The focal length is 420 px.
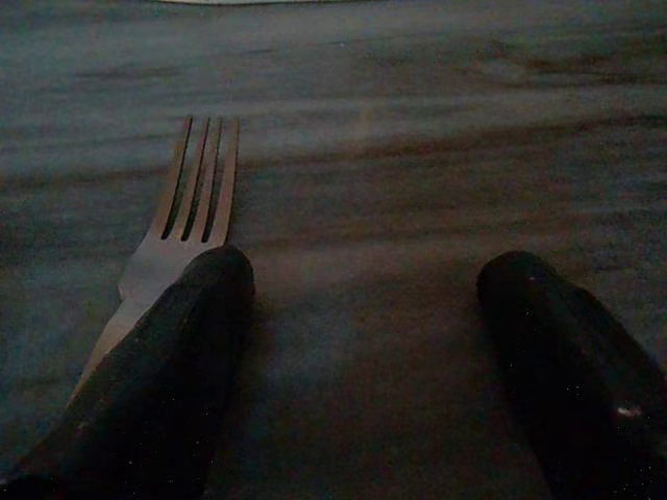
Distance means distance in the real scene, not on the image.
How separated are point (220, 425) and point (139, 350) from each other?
27mm

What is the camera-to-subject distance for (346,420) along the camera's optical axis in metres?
0.08

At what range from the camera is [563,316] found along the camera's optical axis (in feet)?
0.23

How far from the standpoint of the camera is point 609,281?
4.09 inches

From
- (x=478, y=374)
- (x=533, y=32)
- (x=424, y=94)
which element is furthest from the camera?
(x=533, y=32)

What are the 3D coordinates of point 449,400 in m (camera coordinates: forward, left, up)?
(0.085, -0.023, -0.032)

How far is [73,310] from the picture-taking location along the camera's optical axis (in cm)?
9.9

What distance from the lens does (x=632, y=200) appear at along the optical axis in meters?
0.12

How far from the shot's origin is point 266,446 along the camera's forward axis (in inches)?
3.12

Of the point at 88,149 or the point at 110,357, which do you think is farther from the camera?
the point at 88,149

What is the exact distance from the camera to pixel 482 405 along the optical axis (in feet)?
0.28

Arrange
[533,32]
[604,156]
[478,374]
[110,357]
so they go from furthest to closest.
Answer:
1. [533,32]
2. [604,156]
3. [478,374]
4. [110,357]

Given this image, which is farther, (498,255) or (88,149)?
(88,149)

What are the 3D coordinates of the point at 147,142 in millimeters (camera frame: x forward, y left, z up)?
(143, 63, 34)

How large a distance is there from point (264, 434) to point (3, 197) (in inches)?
4.24

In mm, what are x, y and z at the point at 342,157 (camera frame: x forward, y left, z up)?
(138, -3, 28)

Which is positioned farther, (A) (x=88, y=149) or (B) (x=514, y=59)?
(B) (x=514, y=59)

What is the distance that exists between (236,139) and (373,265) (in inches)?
2.71

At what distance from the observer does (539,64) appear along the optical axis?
0.18 metres

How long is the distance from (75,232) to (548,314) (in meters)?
0.12

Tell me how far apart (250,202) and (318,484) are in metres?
0.08

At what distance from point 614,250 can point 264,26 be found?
180mm

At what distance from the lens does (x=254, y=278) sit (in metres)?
0.11
